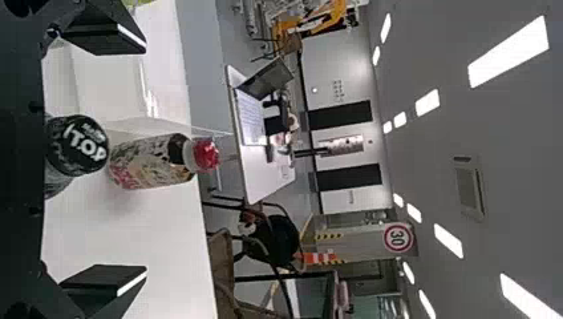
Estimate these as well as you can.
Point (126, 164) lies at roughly 34.2 centimeters from the camera.
